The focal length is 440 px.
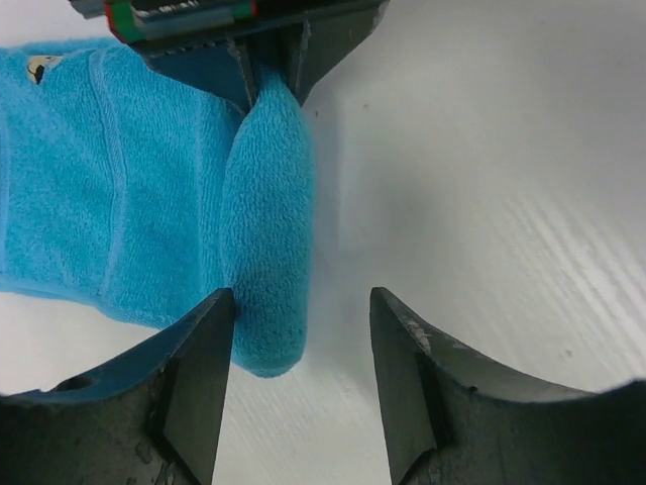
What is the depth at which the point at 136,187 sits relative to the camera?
18.4 cm

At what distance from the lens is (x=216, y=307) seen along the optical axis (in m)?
0.121

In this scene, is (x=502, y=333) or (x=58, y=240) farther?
(x=58, y=240)

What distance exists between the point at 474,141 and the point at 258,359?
0.358ft

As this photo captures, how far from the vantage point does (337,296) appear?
17.8 cm

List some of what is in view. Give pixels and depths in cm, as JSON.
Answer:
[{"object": "blue towel", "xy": [104, 182], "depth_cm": 19.2}]

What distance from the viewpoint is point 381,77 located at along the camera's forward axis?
17.0cm

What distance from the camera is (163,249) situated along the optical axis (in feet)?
0.603

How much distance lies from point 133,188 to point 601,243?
180 mm

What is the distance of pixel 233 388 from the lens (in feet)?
0.636

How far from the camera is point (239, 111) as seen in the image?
165mm

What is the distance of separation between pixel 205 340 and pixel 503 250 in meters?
0.110

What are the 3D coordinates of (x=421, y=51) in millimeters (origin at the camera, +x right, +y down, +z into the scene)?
(37, -72, 165)

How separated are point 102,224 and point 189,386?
13.3 cm

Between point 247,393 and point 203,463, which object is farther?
point 247,393

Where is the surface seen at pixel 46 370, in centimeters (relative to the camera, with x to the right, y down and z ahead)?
(-14.9, 6.9, 22.7)

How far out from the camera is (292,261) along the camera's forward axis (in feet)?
0.482

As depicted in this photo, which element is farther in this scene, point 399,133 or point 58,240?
point 58,240
